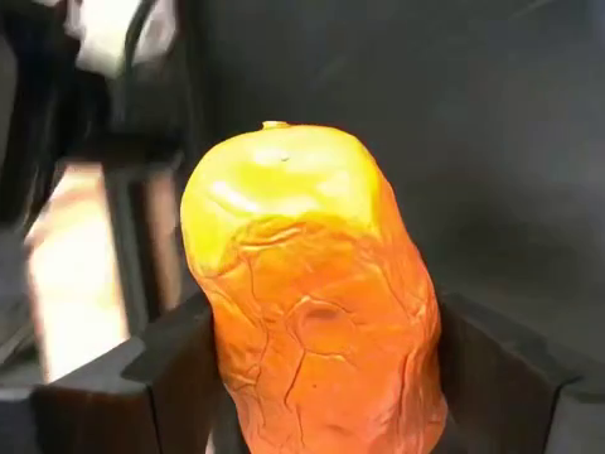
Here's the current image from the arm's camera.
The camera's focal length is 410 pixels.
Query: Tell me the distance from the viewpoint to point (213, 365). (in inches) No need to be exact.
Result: 3 in
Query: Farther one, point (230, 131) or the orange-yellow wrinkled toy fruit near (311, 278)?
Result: point (230, 131)
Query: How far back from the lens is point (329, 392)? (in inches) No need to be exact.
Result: 3 in
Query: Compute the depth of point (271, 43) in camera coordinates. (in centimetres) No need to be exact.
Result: 21 cm
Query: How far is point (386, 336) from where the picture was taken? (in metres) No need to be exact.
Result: 0.08 m
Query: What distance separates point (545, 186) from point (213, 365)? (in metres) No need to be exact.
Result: 0.16 m
